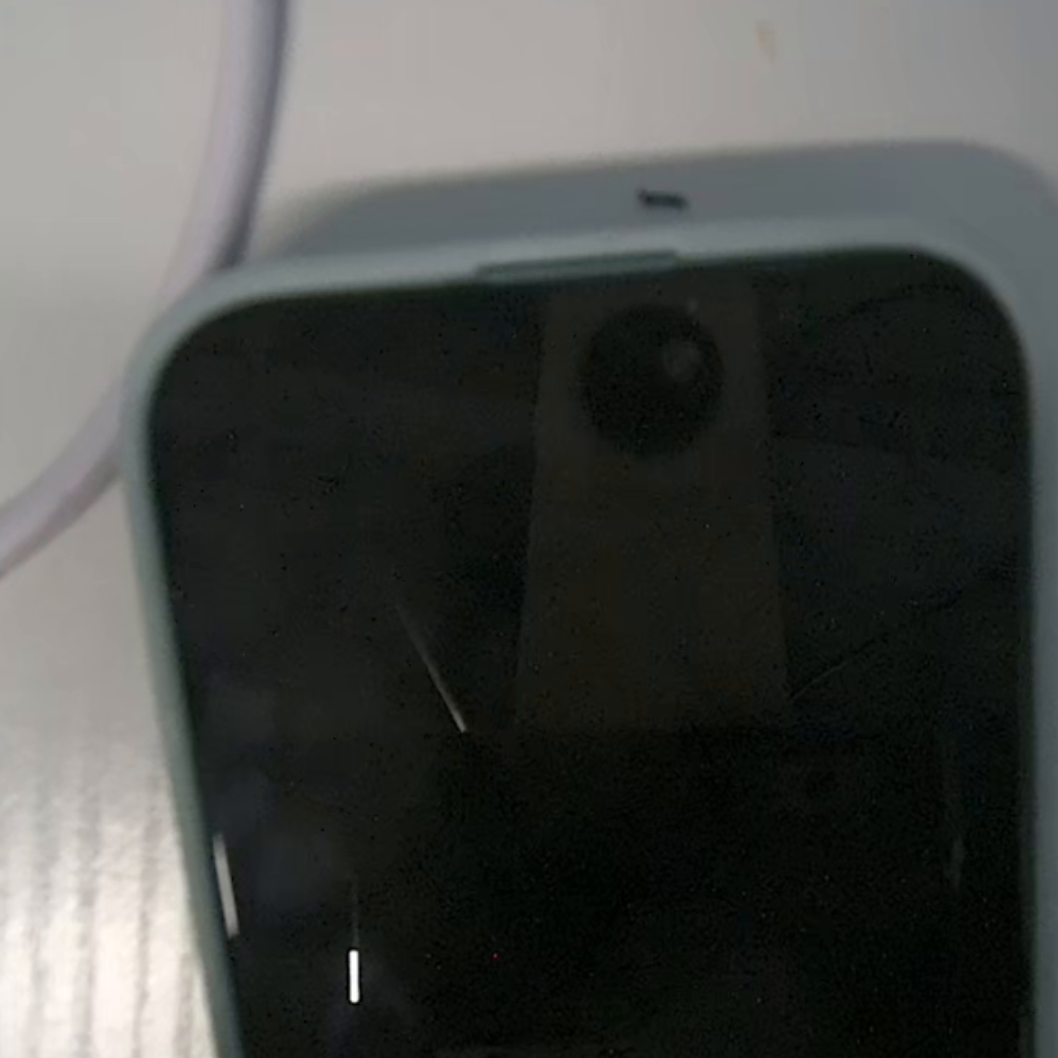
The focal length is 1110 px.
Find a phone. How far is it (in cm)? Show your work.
Position in the image: (587, 519)
Edge pixels: (200, 905), (1034, 888)
Apparent span = sqrt((1034 - 200)^2 + (905 - 888)^2) = 834 px
True span: about 7.3 cm
Distance = focal length * true span / apparent span = 1110 * 7.3 / 834 = 9.7 cm
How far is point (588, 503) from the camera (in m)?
0.091
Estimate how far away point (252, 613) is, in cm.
9.2
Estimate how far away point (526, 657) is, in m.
0.093
